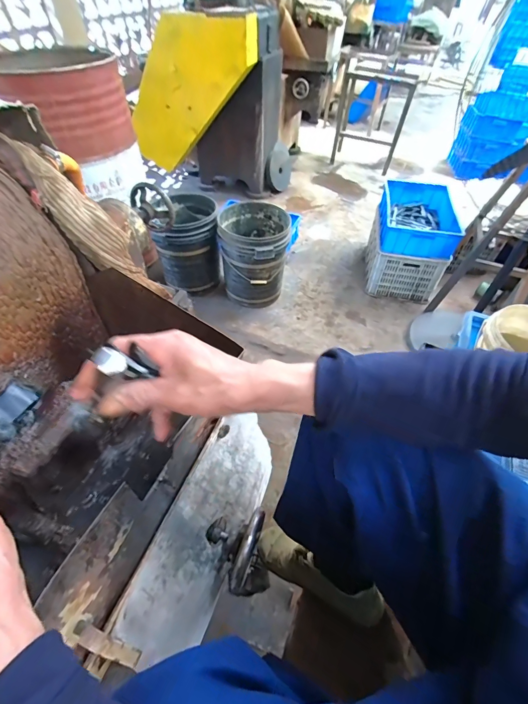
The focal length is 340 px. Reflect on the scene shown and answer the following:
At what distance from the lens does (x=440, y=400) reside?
287 mm

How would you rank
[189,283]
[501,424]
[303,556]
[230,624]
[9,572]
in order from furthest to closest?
[189,283]
[230,624]
[303,556]
[501,424]
[9,572]

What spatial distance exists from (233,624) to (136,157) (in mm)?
2037

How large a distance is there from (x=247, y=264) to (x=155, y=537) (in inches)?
55.03

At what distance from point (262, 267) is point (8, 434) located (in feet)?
4.617

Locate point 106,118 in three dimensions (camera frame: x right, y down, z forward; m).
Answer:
(-0.692, -1.025, 1.489)

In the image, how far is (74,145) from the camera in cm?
139.6

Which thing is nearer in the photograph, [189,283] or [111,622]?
[111,622]

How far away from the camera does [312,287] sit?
205.9cm

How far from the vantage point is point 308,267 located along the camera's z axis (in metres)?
2.282

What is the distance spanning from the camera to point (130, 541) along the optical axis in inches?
15.14

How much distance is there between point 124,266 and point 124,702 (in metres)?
0.526

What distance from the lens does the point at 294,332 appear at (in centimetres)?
177.3

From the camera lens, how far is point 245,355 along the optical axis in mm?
1624

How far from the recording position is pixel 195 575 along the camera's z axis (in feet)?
1.563

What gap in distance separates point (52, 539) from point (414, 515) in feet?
1.468

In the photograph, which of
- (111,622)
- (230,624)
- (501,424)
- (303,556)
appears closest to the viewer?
(501,424)

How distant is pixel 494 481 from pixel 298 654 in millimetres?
565

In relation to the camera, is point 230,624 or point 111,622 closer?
point 111,622

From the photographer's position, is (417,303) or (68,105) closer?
(68,105)

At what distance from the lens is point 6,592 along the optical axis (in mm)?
197

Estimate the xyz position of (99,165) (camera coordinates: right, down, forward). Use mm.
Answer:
(-755, -854, 1556)

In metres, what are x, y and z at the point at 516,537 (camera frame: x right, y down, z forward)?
(0.235, 0.173, 0.317)
